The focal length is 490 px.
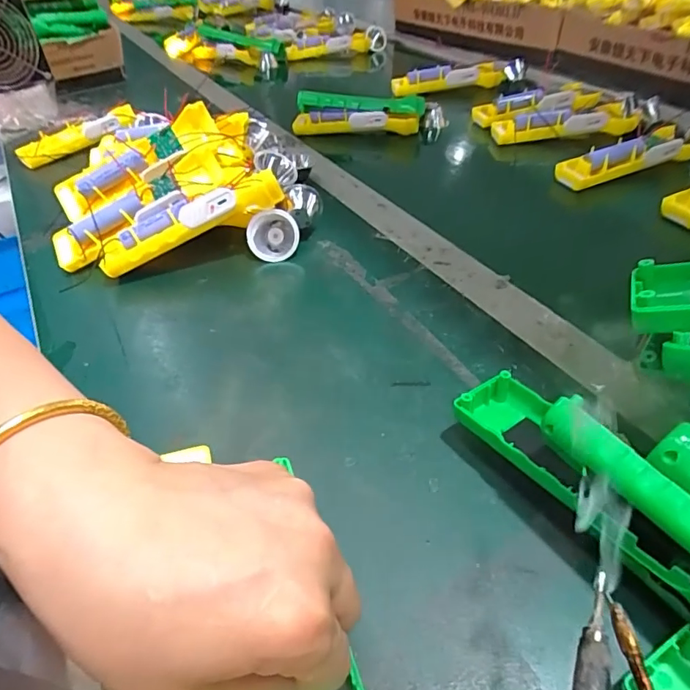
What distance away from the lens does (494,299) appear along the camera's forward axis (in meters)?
0.380

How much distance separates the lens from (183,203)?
0.416 meters

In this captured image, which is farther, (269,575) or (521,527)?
(521,527)

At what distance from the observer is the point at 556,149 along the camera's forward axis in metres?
0.608

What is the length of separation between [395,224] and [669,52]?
1.792 ft

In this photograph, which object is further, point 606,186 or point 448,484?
point 606,186

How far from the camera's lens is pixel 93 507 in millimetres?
145

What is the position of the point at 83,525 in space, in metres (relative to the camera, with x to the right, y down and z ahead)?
(-0.075, 0.052, 0.141)

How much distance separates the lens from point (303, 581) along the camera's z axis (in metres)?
0.147

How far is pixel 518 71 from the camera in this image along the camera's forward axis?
74.8 centimetres

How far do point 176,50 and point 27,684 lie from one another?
109.6cm

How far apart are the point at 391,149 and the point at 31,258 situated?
0.450 metres

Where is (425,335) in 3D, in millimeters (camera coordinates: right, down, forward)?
(59, -7, 355)

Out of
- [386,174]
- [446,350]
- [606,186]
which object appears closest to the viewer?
[446,350]

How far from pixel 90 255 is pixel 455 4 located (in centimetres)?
86.1

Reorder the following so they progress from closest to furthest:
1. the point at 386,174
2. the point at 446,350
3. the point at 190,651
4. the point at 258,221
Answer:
the point at 190,651 < the point at 446,350 < the point at 258,221 < the point at 386,174

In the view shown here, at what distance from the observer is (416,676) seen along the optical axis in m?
0.207

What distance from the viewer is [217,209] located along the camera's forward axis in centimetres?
40.4

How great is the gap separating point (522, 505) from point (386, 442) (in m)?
0.081

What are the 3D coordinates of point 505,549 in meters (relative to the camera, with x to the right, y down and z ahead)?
(0.079, 0.101, 0.240)

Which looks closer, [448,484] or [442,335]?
[448,484]

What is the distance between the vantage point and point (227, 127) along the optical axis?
48.4 cm

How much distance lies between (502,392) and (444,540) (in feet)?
0.304
